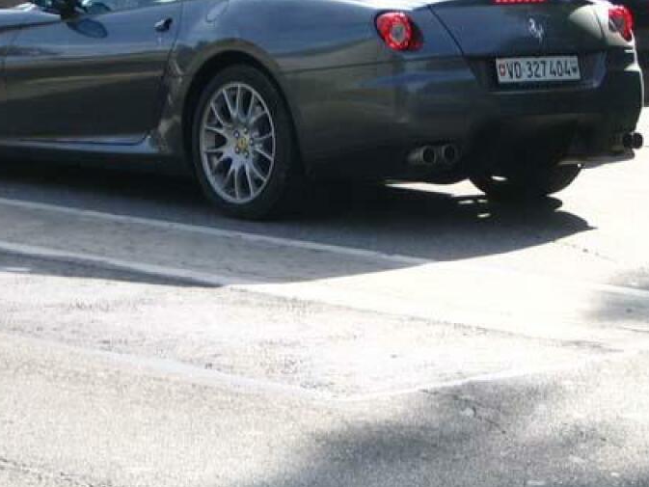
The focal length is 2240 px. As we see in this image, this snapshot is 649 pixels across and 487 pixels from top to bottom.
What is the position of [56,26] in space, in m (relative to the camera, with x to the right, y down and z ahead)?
(-1.42, -1.15, 11.82)

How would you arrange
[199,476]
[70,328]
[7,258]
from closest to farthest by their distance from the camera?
[199,476] → [70,328] → [7,258]

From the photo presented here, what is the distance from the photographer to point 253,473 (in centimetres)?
617

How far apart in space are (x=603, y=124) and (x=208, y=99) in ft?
6.27

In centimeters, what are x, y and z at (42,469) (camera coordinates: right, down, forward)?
(-78, 62, 621)

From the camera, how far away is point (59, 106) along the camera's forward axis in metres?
11.8

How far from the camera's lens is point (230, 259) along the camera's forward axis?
32.4 feet

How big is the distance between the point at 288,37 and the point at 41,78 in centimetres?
187

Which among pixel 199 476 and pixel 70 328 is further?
pixel 70 328

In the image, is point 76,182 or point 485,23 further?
point 76,182

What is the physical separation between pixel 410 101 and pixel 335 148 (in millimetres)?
446

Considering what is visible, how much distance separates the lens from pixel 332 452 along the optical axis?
21.0ft

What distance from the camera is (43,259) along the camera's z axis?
9.90 meters

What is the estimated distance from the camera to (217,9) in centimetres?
1096

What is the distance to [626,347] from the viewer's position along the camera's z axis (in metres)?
7.94

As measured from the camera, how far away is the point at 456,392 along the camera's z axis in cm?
718

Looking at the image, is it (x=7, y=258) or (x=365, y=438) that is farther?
(x=7, y=258)

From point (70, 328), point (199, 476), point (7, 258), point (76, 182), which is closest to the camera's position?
point (199, 476)

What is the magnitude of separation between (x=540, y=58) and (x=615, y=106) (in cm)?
53

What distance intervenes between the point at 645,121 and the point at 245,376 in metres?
8.77

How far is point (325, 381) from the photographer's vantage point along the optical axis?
7347 mm

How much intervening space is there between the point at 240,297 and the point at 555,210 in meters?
2.87

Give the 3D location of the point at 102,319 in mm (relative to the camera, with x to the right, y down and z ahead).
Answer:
(-837, 288, 8453)
